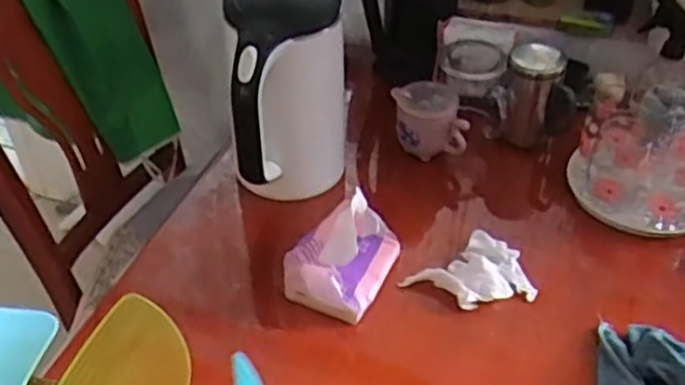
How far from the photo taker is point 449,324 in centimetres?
77.9

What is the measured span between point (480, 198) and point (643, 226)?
24.3 centimetres

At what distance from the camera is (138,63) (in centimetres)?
122.5

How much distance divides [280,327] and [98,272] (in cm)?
50.1

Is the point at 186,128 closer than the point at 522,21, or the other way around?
the point at 522,21

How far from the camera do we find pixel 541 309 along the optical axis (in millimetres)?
800

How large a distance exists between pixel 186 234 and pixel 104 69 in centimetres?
39.0

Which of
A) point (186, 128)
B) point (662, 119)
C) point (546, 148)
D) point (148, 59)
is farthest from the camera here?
point (186, 128)

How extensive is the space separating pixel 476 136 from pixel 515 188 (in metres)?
0.10

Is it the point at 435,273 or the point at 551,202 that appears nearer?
the point at 435,273

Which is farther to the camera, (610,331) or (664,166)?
(664,166)

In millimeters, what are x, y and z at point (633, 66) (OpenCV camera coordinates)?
(424, -182, 1090)

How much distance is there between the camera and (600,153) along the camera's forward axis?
0.94 m

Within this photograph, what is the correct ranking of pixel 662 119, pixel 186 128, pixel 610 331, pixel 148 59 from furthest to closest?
pixel 186 128, pixel 148 59, pixel 662 119, pixel 610 331

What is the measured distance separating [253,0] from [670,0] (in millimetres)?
579

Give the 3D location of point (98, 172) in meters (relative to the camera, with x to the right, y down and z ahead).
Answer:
(-0.389, -0.030, 1.183)

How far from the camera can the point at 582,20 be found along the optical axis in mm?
1092

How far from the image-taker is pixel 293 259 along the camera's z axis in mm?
783

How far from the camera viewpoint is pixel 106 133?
119.7cm

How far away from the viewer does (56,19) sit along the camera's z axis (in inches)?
42.00

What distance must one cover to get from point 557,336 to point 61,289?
774mm

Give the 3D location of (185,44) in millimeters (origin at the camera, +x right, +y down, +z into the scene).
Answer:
(-276, -259, 1326)

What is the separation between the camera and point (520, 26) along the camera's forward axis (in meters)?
1.16
